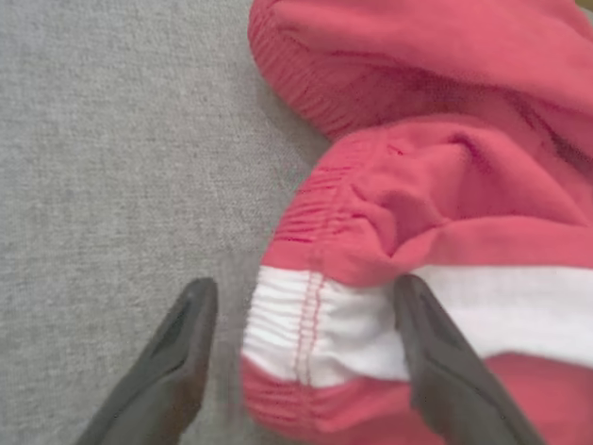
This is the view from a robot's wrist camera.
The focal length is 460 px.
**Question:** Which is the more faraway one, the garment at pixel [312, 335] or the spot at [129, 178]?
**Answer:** The spot at [129, 178].

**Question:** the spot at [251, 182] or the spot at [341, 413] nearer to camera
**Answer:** The spot at [341, 413].

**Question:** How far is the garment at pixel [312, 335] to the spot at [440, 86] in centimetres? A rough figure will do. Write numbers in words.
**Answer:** Seven centimetres.

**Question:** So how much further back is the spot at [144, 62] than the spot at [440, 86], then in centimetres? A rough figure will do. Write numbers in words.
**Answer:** Three centimetres.

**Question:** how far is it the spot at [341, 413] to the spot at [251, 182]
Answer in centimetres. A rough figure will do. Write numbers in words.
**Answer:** Eight centimetres.

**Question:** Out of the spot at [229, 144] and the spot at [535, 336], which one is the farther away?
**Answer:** The spot at [229, 144].

